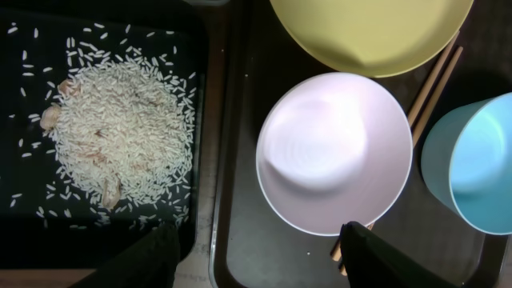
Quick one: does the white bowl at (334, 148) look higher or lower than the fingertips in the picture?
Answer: higher
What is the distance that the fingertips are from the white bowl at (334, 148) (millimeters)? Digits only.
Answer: 155
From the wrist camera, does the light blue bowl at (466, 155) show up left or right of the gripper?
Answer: right
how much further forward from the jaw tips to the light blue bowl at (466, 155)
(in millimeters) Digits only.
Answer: 153
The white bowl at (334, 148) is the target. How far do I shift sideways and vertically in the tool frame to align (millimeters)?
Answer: right by 69; down by 33
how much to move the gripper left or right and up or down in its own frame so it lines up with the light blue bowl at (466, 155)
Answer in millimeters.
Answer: right by 207; down by 50
